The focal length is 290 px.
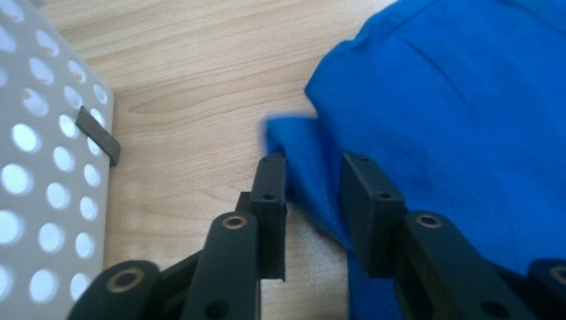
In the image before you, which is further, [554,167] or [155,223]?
[155,223]

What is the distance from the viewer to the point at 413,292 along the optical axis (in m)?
0.065

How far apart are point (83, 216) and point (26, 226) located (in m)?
0.024

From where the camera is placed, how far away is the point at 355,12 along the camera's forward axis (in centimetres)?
15.6

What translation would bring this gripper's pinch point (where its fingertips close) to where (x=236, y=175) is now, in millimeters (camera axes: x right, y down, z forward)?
(-30, 0, 13)

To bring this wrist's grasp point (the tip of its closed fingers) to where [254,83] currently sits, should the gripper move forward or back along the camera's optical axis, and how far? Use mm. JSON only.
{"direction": "forward", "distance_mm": 32}

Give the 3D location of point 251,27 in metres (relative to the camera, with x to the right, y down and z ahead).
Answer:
(-0.017, -0.074, 0.162)

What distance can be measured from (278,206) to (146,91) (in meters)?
0.116

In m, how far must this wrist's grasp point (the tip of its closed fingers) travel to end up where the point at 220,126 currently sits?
0.051

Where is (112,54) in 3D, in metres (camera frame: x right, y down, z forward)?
(-0.098, -0.061, 0.166)

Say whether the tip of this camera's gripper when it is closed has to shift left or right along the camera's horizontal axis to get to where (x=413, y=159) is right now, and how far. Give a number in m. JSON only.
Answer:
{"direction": "right", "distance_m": 0.035}

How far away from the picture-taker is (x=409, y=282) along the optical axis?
6.6cm

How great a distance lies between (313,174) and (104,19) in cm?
17.3

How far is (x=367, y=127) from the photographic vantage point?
0.108 m

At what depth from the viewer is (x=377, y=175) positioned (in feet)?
0.268

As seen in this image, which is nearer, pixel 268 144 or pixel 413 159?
pixel 413 159

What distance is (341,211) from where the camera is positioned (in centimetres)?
9.5

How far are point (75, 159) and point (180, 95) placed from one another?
0.190 feet

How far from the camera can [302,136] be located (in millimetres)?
111

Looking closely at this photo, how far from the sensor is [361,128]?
0.109 meters

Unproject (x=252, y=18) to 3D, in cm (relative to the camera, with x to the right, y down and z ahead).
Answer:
(-1.6, -8.1, 16.5)

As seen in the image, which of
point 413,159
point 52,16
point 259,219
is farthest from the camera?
point 52,16

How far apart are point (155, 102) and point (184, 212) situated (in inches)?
2.49

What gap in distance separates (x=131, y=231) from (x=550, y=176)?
15.3 centimetres

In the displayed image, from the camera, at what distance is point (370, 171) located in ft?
0.276

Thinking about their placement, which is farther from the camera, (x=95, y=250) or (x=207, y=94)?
(x=207, y=94)

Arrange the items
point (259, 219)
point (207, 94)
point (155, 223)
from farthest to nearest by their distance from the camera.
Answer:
point (207, 94) > point (155, 223) > point (259, 219)
